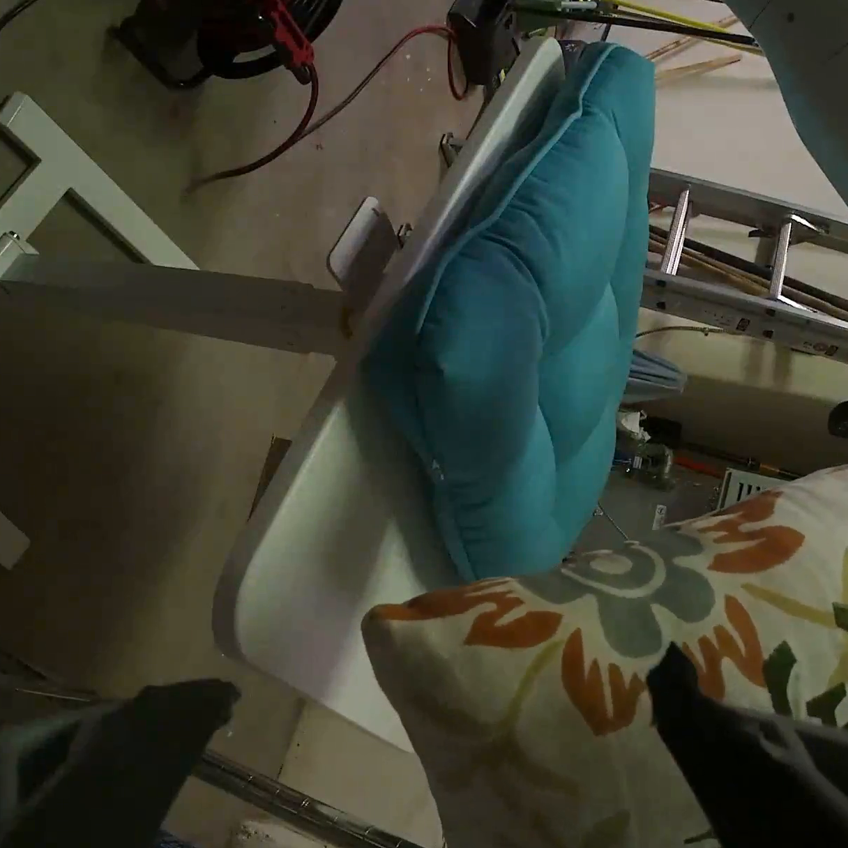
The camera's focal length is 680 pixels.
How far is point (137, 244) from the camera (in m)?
1.107
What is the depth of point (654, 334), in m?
2.148
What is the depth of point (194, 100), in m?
1.149
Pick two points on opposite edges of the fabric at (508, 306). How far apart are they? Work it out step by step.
Physical size ≈ 38.5 cm
Opposite edges: (458, 570), (543, 123)
Apparent size = √((543 − 458)² + (570 − 123)²) = 455 px
